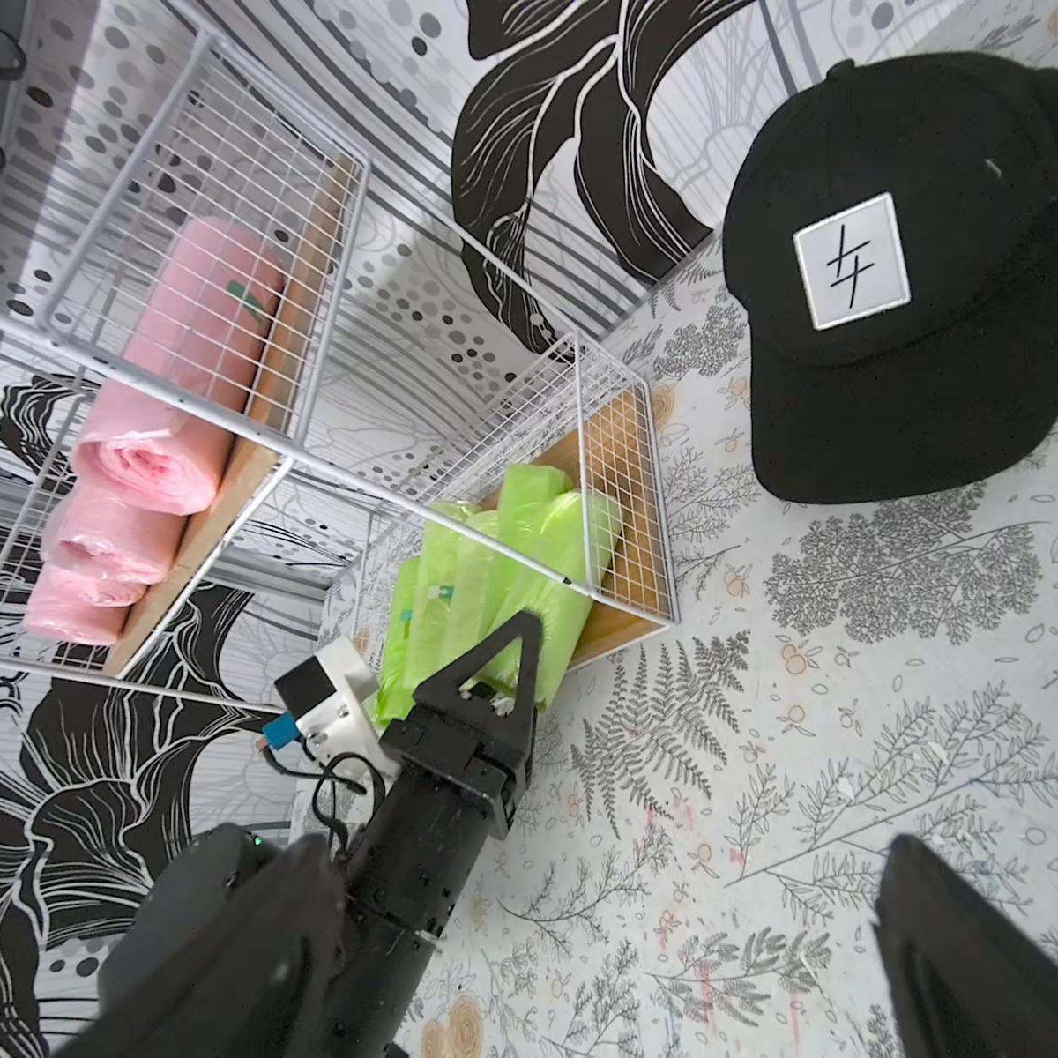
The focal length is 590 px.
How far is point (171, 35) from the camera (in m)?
0.38
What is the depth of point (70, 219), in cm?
46.0
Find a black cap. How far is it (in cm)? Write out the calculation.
Location: (924, 178)
Opposite edges: (906, 57), (949, 486)
Apparent span = sqrt((949 - 906)^2 + (486 - 57)^2) = 431 px
Physical span: about 19.5 cm
Distance = focal length * physical span / apparent span = 590 * 19.5 / 431 = 26.7 cm
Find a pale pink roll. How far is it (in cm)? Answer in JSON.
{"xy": [113, 541], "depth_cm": 27.3}
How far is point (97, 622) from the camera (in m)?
0.35
